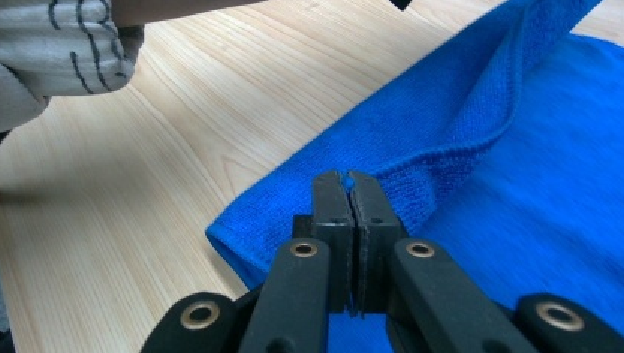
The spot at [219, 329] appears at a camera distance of 52 millimeters.
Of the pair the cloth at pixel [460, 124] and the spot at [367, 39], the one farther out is the spot at [367, 39].
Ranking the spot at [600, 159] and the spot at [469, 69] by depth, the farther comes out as the spot at [469, 69].
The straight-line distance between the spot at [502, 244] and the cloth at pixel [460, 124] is 71 millimeters.
